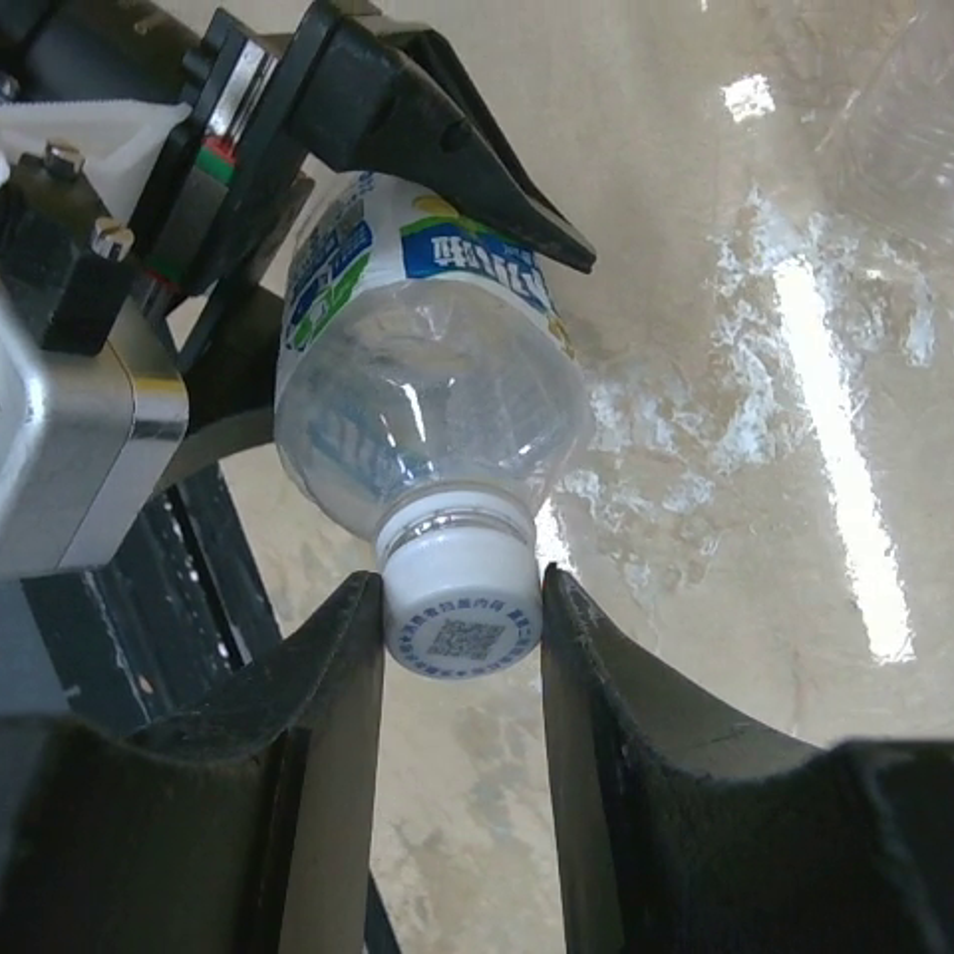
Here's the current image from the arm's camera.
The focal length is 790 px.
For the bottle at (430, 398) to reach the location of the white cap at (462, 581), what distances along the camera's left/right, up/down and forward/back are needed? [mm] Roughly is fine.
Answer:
7 millimetres right, 34 millimetres down and 29 millimetres back
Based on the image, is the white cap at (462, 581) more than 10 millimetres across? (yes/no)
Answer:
yes
